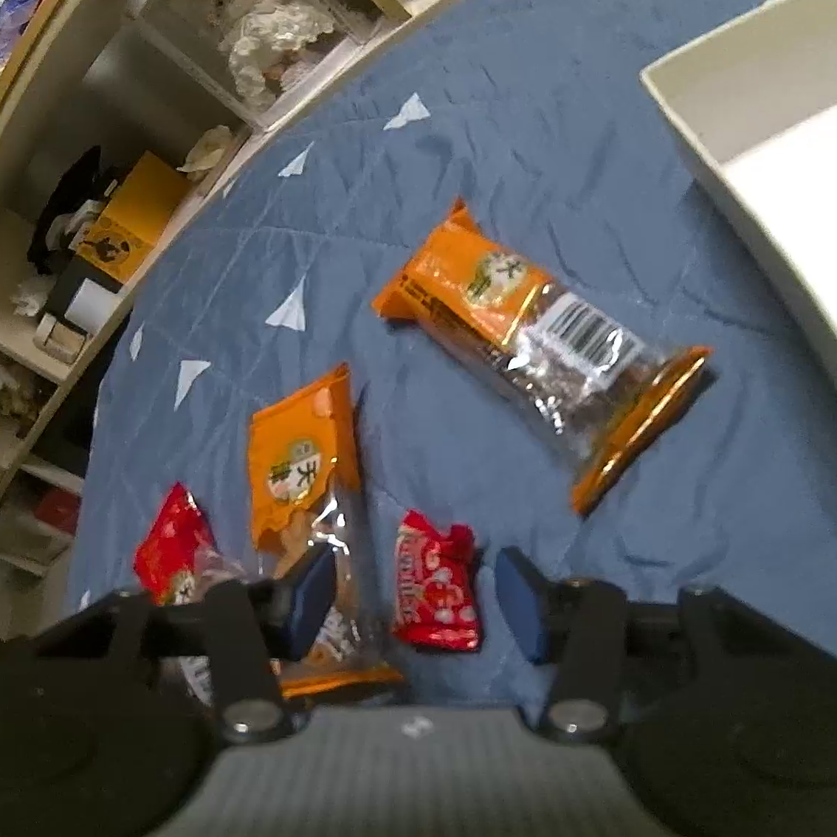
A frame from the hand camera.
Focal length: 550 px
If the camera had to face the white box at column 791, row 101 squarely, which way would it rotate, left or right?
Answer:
Right
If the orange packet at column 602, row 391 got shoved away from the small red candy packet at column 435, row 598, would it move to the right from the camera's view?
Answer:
Yes
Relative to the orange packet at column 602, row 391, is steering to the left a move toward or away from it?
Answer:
Away from
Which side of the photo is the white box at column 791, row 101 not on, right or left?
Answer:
Left
